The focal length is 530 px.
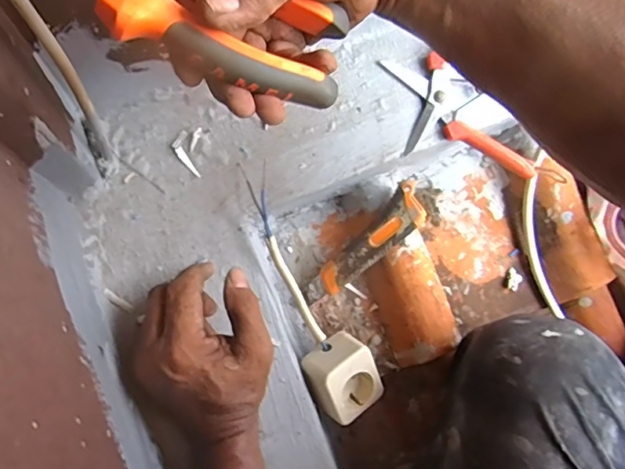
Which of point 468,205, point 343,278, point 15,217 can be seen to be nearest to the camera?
point 15,217

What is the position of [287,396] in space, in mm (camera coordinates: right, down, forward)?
(-22, 143, 467)

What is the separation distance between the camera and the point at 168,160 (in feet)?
1.528

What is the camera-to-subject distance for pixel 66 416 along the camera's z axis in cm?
28.9

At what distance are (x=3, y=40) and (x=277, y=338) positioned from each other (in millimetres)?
306

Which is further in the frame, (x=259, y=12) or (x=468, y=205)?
(x=468, y=205)

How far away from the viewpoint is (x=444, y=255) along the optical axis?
0.580 m

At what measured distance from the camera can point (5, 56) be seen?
0.987 feet

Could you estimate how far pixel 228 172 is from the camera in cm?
48.1

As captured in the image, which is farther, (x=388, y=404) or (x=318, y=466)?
(x=388, y=404)

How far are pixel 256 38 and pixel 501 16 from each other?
139 mm

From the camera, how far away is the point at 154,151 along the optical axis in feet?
1.521

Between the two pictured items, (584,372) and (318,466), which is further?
(318,466)

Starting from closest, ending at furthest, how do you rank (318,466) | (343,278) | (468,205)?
(318,466)
(343,278)
(468,205)

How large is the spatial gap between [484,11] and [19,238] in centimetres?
30.1

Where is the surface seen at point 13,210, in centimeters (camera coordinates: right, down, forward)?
(-18.3, -1.5, 31.7)

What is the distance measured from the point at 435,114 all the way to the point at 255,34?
252 mm

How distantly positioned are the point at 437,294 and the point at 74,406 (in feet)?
1.185

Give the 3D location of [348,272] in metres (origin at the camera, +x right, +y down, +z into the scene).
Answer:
(0.036, 0.038, 0.528)

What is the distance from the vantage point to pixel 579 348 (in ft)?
1.413

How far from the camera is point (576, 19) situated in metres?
0.287

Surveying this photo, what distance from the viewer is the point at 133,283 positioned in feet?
1.463

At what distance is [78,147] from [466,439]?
388 millimetres
